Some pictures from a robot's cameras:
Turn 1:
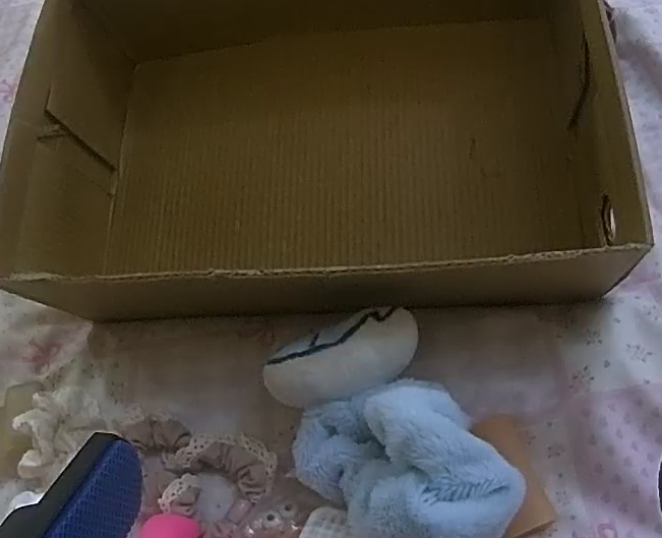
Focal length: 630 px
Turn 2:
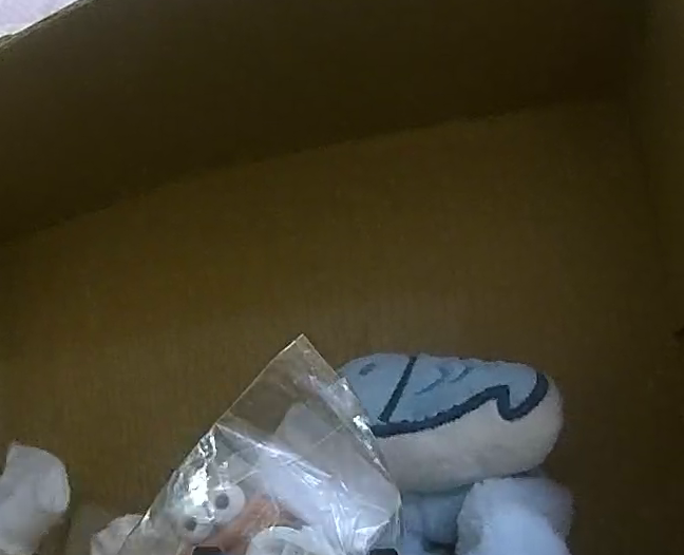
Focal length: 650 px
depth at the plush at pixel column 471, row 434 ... 14.2 centimetres
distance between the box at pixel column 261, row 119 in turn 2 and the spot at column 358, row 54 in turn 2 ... 4.4 centimetres
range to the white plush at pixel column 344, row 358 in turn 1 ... 23.7 centimetres
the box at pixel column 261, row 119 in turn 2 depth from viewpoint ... 20.0 centimetres
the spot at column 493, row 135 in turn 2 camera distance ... 20.3 centimetres
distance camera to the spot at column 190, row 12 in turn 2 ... 14.5 centimetres
